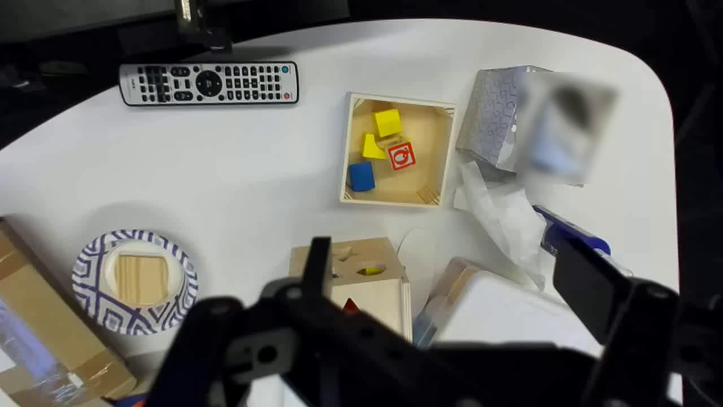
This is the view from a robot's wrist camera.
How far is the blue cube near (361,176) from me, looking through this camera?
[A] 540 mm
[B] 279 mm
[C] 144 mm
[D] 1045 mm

A

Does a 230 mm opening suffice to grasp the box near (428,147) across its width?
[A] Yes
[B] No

A

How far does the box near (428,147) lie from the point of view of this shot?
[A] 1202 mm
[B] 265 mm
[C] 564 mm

C

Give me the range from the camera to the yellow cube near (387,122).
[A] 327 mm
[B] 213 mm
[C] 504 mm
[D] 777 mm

C

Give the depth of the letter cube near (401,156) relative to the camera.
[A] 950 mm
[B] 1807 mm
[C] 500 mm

C

